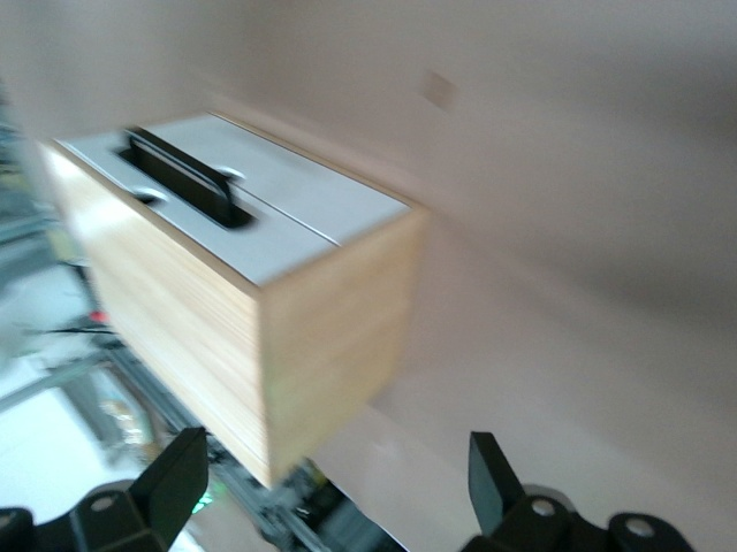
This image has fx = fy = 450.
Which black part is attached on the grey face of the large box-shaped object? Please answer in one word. Handle
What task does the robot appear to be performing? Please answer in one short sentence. The gripper appears to be approaching a box-like cabinet, possibly to open it.
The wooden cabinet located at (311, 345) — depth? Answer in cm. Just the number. 37.4
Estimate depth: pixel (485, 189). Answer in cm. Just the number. 37.8
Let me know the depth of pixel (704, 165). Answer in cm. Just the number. 27.4
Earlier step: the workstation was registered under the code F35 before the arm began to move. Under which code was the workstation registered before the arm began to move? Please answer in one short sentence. The workstation was registered under the code F35.
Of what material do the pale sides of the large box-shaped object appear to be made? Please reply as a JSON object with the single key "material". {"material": "wood"}
